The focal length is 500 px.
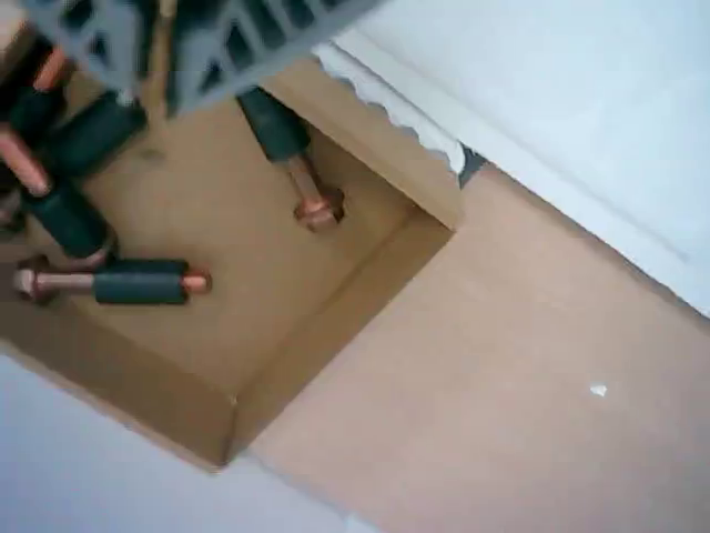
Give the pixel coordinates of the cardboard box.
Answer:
(333,322)

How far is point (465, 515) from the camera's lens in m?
0.36

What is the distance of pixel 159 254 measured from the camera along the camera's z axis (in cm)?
29.2
